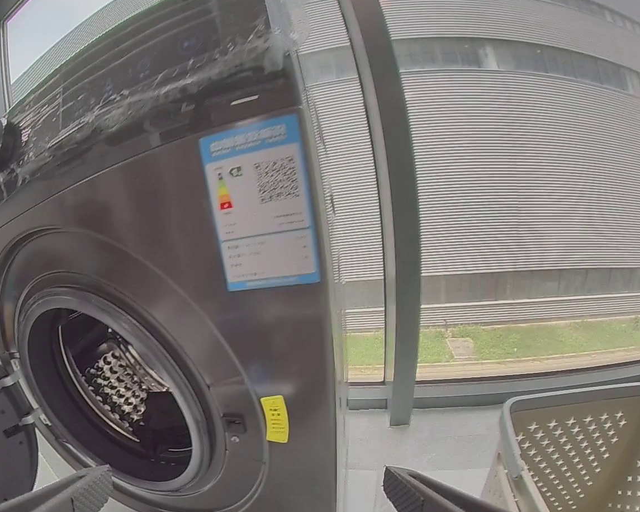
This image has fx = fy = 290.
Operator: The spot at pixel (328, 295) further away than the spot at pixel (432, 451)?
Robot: nope
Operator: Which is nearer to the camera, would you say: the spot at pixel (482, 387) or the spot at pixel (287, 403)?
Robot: spot at pixel (287, 403)
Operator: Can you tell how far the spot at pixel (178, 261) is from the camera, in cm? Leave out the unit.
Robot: 20.9
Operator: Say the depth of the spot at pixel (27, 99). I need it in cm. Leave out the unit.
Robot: 19.0
